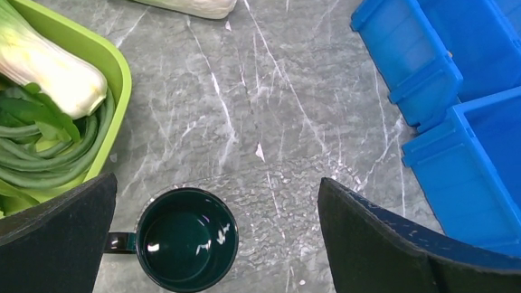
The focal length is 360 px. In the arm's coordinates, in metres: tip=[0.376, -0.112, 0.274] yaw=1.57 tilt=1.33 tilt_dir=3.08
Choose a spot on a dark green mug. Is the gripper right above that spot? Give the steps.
Dark green mug: pixel (184, 241)
Going straight down, the gripper lands at: (161, 257)
Error right in the image ≈ 0.022 m
Error up in the image ≈ 0.017 m
Image right, in the arm's axes = (cos(yaw), sin(yaw)) = (cos(1.57), sin(1.57)) = (0.001, 1.000)
Image up, in the arm's axes = (-sin(yaw), cos(yaw)) = (-1.000, 0.001)
Move = error right × image right + error up × image up = 0.022 × (0.001, 1.000) + 0.017 × (-1.000, 0.001) = (-0.017, 0.022) m
Target = tip + move = (0.376, -0.112) + (-0.017, 0.022) = (0.359, -0.090) m
Length of the move = √((-0.017)² + 0.022²) = 0.028 m
Lined up (within 0.02 m)? 0.028 ≥ 0.02, so no
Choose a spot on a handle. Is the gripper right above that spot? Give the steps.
Handle: pixel (119, 243)
Going straight down, the gripper lands at: (161, 257)
Error right in the image ≈ -0.041 m
Error up in the image ≈ 0.002 m
Image right, in the arm's axes = (cos(yaw), sin(yaw)) = (cos(1.57), sin(1.57)) = (0.001, 1.000)
Image up, in the arm's axes = (-sin(yaw), cos(yaw)) = (-1.000, 0.001)
Move = error right × image right + error up × image up = -0.041 × (0.001, 1.000) + 0.002 × (-1.000, 0.001) = (-0.002, -0.041) m
Target = tip + move = (0.376, -0.112) + (-0.002, -0.041) = (0.374, -0.153) m
Length of the move = √((-0.002)² + (-0.041)²) = 0.041 m
Lined up (within 0.02 m)? 0.041 ≥ 0.02, so no
